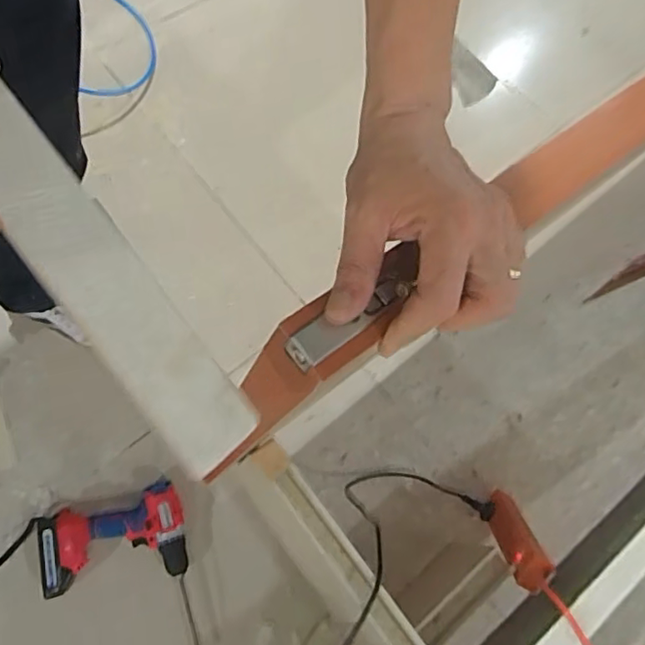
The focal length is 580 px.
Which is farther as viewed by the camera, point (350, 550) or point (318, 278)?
point (318, 278)

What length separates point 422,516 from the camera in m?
1.09

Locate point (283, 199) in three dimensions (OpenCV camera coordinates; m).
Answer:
(-0.098, -0.289, 1.336)

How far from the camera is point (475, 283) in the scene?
1.065 feet

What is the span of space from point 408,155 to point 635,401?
1.15 meters

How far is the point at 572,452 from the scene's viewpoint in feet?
4.05

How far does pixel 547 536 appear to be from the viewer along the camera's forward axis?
112.7cm

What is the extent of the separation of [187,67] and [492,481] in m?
1.17

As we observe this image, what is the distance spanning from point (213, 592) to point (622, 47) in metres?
1.79

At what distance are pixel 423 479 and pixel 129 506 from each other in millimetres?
541

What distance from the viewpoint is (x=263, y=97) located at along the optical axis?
145.9 centimetres

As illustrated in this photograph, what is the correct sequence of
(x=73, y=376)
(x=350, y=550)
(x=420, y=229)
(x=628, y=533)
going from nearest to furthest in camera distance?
(x=420, y=229), (x=350, y=550), (x=628, y=533), (x=73, y=376)

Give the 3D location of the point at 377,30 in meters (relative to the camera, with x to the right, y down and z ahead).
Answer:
(0.031, -0.173, 0.339)

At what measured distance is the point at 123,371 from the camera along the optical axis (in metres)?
0.26

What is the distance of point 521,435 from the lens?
123.3cm

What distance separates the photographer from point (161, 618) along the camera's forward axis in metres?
0.95

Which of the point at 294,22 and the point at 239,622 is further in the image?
the point at 294,22

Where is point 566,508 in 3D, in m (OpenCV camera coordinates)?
(0.438, 0.338, 1.176)

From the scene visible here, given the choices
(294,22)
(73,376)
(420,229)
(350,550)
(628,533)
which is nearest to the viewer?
(420,229)

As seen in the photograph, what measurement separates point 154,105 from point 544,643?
1.26m

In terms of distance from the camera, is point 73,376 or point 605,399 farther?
point 605,399

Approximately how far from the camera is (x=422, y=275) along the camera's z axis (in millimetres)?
317

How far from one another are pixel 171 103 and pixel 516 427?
1.05 metres
